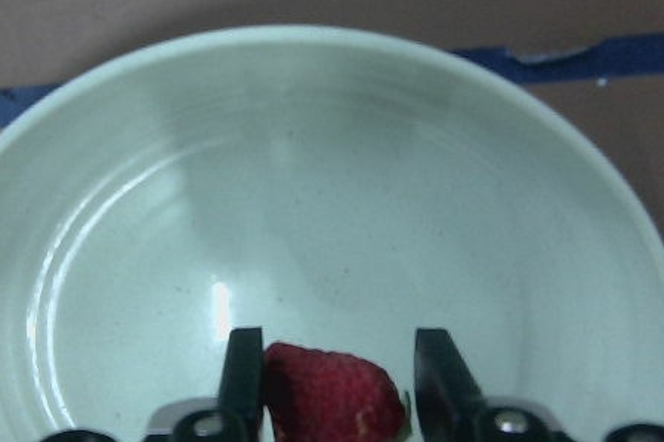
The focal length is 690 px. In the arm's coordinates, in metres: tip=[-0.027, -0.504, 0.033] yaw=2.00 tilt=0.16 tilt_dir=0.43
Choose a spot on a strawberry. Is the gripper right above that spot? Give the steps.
Strawberry: at (333, 402)
Spot straight below the gripper: (341, 368)
Gap right in the picture ≈ -0.003 m
Gap up in the picture ≈ 0.003 m
Picture right, in the arm's axes = (cos(yaw), sin(yaw)) = (cos(2.00), sin(2.00)) = (-0.416, 0.909)
Picture up, in the arm's axes = (-sin(yaw), cos(yaw)) = (-0.909, -0.416)
Move = gap right * picture right + gap up * picture up = -0.003 * (-0.416, 0.909) + 0.003 * (-0.909, -0.416) = (-0.001, -0.004) m
New position = tip + move = (-0.027, -0.504) + (-0.001, -0.004) = (-0.028, -0.508) m
Length of the move = sqrt((-0.001)^2 + (-0.004)^2) = 0.004 m
Lined up (within 0.02 m)? 0.004 < 0.02, so yes
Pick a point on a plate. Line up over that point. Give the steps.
Plate: at (333, 188)
Spot straight below the gripper: (341, 368)
Gap right in the picture ≈ -0.001 m
Gap up in the picture ≈ 0.034 m
Picture right, in the arm's axes = (cos(yaw), sin(yaw)) = (cos(2.00), sin(2.00)) = (-0.416, 0.909)
Picture up, in the arm's axes = (-sin(yaw), cos(yaw)) = (-0.909, -0.416)
Move = gap right * picture right + gap up * picture up = -0.001 * (-0.416, 0.909) + 0.034 * (-0.909, -0.416) = (-0.030, -0.015) m
New position = tip + move = (-0.027, -0.504) + (-0.030, -0.015) = (-0.057, -0.519) m
Length of the move = sqrt((-0.030)^2 + (-0.015)^2) = 0.034 m
Lined up before the move (within 0.02 m)? 0.034 >= 0.02, so no
